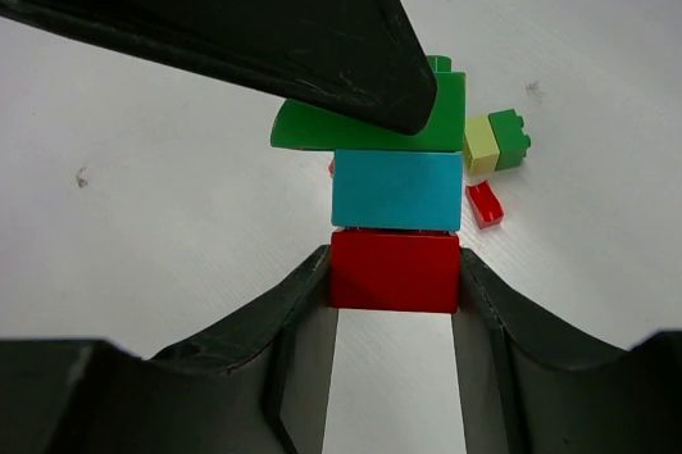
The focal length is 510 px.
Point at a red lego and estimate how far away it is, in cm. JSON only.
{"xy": [385, 271], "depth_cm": 12.3}
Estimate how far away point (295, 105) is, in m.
0.12
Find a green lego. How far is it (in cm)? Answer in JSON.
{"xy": [507, 125], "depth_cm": 34.9}
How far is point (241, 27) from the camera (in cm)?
8.7
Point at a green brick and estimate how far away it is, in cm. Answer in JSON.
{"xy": [304, 127], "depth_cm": 12.3}
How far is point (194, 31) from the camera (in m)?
0.09
